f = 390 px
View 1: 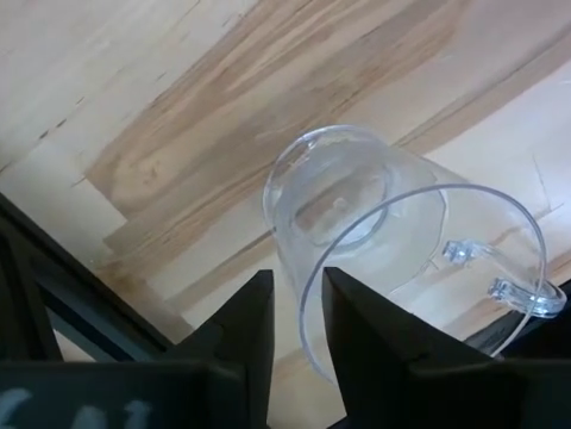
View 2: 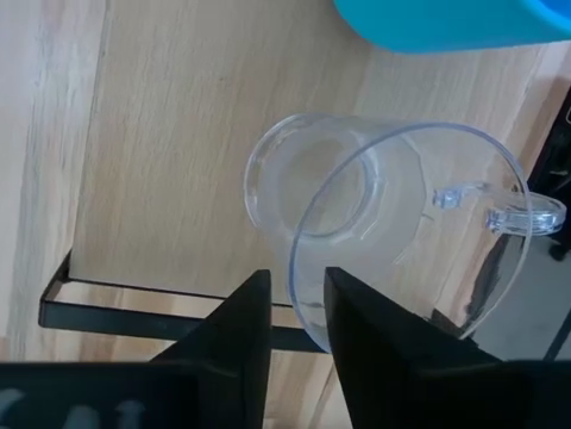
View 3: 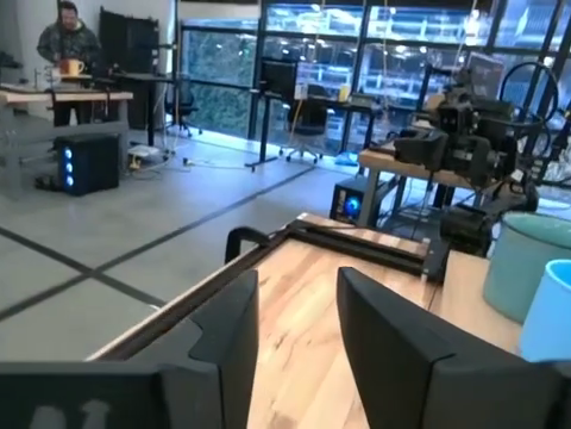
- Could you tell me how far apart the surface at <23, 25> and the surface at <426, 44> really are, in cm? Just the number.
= 409.2
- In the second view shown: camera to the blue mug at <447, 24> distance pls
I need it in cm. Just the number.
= 11.3
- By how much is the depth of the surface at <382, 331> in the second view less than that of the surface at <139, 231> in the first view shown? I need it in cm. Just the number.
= 10.8
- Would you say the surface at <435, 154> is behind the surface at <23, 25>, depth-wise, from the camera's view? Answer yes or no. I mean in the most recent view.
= no
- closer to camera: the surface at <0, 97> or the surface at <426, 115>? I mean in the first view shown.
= surface at <0, 97>
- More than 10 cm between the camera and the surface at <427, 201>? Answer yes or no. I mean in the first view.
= yes
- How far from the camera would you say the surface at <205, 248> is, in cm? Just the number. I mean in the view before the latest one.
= 17.7
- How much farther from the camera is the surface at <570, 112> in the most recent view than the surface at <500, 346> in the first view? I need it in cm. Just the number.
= 198.8
